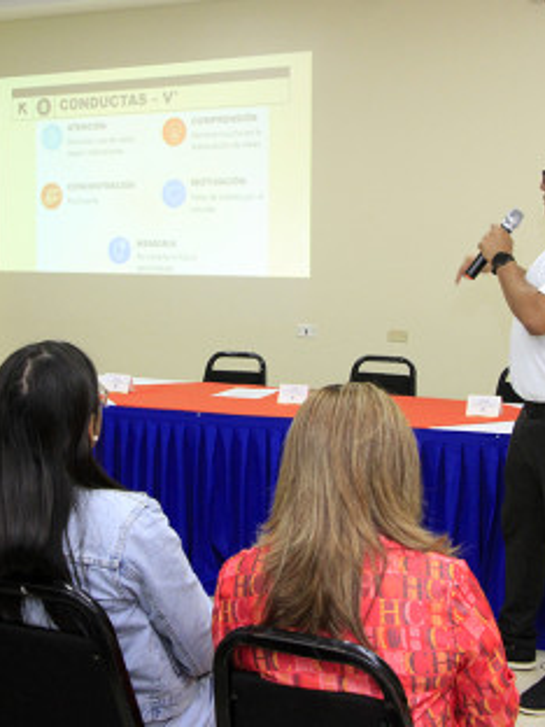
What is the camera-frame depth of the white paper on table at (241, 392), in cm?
430.1
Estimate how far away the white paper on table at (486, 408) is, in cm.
374.2
